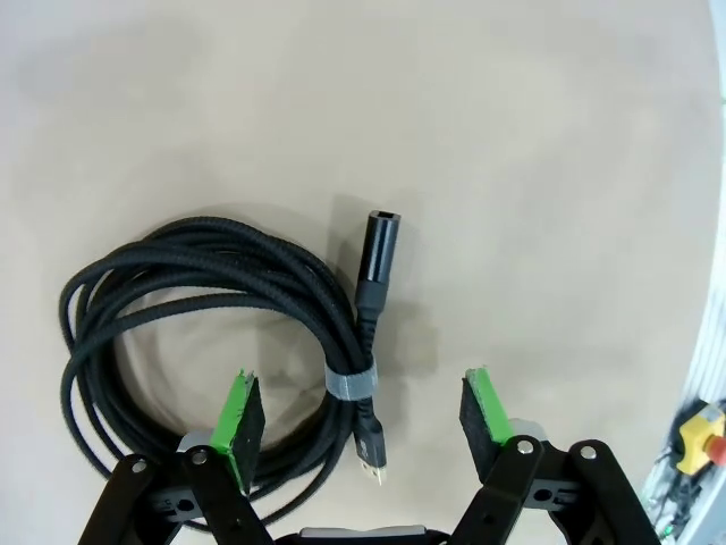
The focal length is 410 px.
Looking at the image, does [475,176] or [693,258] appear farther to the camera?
[693,258]

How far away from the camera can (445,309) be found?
0.163 meters

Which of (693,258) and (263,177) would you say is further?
(693,258)

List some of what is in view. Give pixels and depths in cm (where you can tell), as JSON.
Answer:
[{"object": "grey band", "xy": [349, 384]}, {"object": "table", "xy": [545, 136], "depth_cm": 14.8}]

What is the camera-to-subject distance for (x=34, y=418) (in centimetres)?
14.8

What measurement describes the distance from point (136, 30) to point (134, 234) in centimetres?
7.6

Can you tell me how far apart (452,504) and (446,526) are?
20mm

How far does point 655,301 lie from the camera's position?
0.600 feet

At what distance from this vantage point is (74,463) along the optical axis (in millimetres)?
159

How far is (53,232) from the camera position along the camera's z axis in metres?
0.128

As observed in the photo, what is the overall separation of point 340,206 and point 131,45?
100 millimetres

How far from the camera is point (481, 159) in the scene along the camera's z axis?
14.7cm

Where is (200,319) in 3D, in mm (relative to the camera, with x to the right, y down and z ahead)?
(-61, 15, 148)

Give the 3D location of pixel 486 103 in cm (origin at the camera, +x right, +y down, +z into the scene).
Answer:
(4.7, -6.6, 14.1)

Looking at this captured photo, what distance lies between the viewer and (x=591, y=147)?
0.499ft

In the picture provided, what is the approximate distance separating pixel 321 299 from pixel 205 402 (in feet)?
0.240

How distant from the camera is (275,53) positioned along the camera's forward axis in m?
0.125

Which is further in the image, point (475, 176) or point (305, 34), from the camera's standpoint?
point (475, 176)
